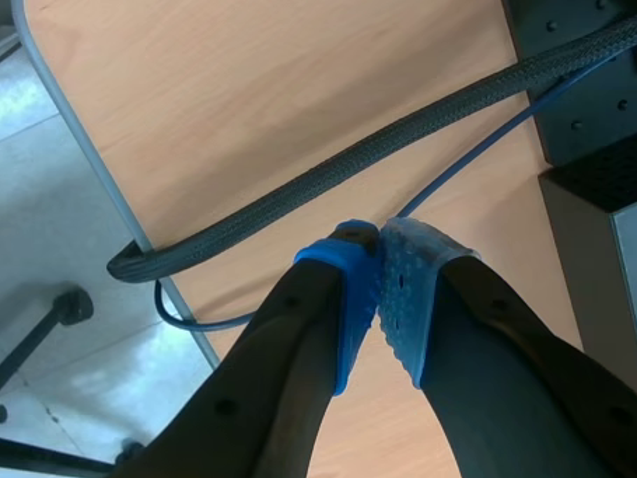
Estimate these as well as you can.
What's the depth of the spot at pixel (x=591, y=474) in this frame, in cm? Round it. Say it as you would aloud. Answer: Six centimetres.
The spot at pixel (x=570, y=152) is how far from the camera, in cm? Round it. Say it as you would aloud. Answer: Thirty-three centimetres.
How far from the camera would you say the spot at pixel (x=35, y=397) is, in cm? Round it. Say it as you would aloud. Answer: One hundred nineteen centimetres.
From this vantage point, how far off is the spot at pixel (x=56, y=184), in cm? Round it. Say it as you would aloud. Answer: One hundred three centimetres.
What's the camera depth reading for the spot at pixel (x=301, y=31), in cm? Round it. Say it as you would aloud. Answer: Twenty-nine centimetres.
